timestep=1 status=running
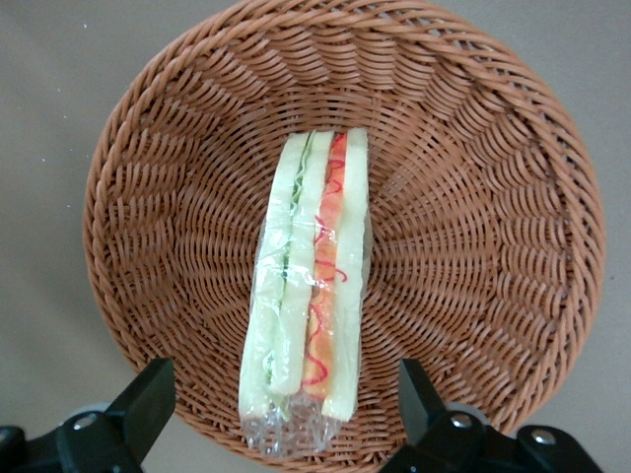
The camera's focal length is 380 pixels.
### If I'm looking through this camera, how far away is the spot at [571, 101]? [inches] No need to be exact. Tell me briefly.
Roughly 9 inches.

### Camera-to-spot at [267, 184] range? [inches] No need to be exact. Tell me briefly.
Somewhere near 9 inches.

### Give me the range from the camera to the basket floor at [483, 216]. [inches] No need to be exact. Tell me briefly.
9 inches from the camera.

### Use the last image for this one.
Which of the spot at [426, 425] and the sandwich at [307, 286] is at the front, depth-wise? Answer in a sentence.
The spot at [426, 425] is nearer the lens.

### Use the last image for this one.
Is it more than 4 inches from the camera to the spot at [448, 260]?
Yes.

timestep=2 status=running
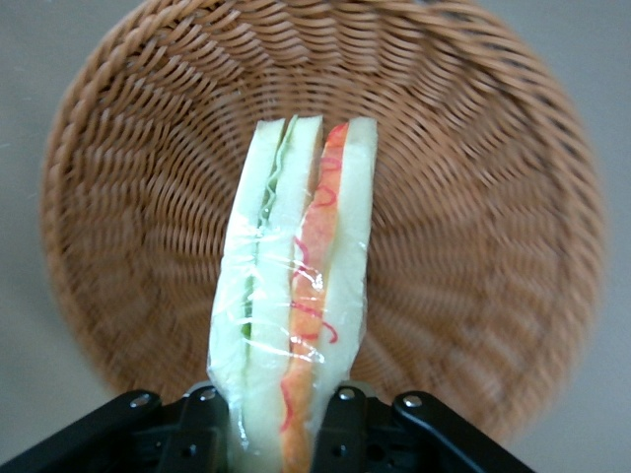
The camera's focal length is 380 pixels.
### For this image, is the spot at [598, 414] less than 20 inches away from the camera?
Yes.

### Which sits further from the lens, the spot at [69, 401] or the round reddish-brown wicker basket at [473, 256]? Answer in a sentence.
The spot at [69, 401] is more distant.

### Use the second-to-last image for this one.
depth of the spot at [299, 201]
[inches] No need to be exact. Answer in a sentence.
That's 8 inches.

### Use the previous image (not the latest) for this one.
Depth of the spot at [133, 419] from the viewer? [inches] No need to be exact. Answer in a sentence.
It's 5 inches away.

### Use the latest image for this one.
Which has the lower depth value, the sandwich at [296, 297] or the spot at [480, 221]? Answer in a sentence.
The closer one is the sandwich at [296, 297].

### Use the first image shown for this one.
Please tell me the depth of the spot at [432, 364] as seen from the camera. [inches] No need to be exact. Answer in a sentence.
The spot at [432, 364] sits about 10 inches away.

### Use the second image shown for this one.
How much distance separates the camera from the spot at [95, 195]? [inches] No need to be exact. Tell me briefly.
Approximately 9 inches.

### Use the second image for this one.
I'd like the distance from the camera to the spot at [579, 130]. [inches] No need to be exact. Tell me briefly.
Looks like 6 inches.

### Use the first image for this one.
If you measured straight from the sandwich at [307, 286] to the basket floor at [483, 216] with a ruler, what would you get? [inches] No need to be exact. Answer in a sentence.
That's roughly 5 inches.

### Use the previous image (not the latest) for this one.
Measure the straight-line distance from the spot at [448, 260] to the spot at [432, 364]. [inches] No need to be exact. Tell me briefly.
Just about 3 inches.

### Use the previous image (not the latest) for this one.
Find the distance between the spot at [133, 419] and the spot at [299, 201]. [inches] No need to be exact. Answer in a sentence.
The distance is about 5 inches.

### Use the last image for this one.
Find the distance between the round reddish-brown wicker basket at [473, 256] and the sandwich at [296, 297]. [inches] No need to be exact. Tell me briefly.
Roughly 6 inches.

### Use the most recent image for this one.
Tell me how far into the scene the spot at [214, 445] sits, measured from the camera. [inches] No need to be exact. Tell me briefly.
Around 3 inches.

